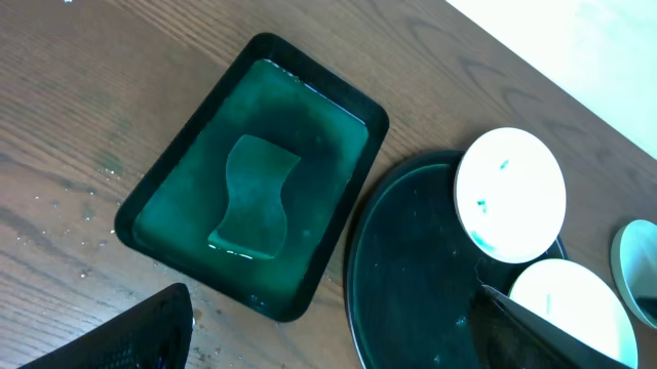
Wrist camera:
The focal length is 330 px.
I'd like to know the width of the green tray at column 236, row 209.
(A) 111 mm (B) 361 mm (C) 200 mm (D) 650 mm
C
